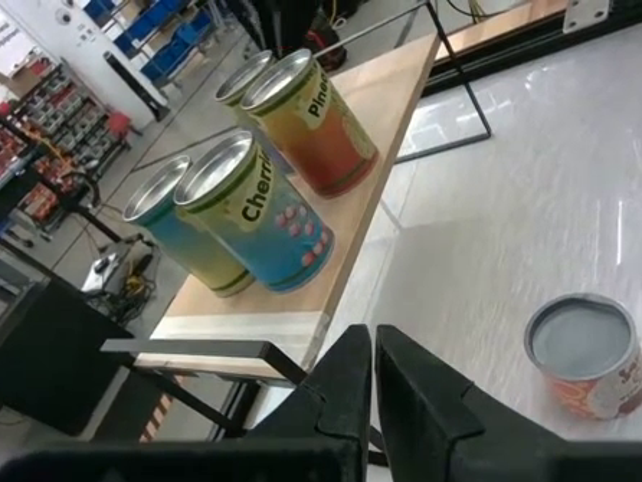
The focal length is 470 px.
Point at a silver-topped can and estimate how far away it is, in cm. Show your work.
Location: (189, 245)
Opposite edges: (151, 179), (210, 289)
Apparent size = sqrt((210 - 151)**2 + (289 - 179)**2) = 125 px
Actual size ~ 9.8 cm
Depth = focal length * actual size / apparent size = 470 * 9.8 / 125 = 36.8 cm
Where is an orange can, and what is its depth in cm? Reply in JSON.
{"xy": [294, 102], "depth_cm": 33.0}
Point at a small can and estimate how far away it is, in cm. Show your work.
Location: (582, 347)
Opposite edges: (566, 295), (605, 419)
Apparent size = sqrt((605 - 566)**2 + (419 - 295)**2) = 130 px
Actual size ~ 8.2 cm
Depth = focal length * actual size / apparent size = 470 * 8.2 / 130 = 29.6 cm
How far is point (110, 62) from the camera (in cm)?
507.0
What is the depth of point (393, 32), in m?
3.306
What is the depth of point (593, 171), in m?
0.441
